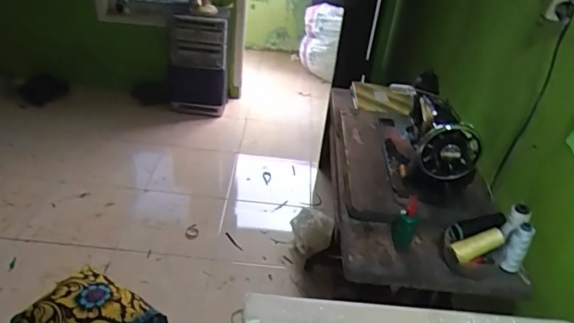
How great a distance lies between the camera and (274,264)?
1.963 metres

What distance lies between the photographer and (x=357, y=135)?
1369 millimetres

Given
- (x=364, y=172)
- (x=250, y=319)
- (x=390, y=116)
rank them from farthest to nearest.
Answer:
(x=390, y=116), (x=364, y=172), (x=250, y=319)

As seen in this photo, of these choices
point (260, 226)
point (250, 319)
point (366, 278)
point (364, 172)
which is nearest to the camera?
point (250, 319)

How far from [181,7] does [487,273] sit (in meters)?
1.824

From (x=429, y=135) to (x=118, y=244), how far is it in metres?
1.333

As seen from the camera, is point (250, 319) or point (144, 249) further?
point (144, 249)

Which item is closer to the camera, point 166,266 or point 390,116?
point 390,116

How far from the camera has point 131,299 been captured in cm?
127.0

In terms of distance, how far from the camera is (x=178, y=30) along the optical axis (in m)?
2.299

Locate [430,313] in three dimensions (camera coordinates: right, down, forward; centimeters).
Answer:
(26.0, 27.6, 85.7)

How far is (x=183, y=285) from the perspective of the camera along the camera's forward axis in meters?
1.777

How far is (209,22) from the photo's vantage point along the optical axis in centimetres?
221.0

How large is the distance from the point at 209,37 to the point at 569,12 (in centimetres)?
166.8

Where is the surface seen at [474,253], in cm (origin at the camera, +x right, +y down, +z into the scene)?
(38.3, 18.8, 96.5)

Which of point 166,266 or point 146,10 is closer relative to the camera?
point 166,266

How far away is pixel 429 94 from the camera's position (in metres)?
1.229

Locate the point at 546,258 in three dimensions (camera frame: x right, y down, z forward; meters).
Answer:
(0.542, 0.203, 0.989)

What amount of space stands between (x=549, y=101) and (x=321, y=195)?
4.558 ft

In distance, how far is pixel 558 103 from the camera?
0.994 metres

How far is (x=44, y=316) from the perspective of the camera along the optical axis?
1.175m

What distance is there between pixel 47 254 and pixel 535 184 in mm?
1629

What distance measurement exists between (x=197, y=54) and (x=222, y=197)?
764 millimetres
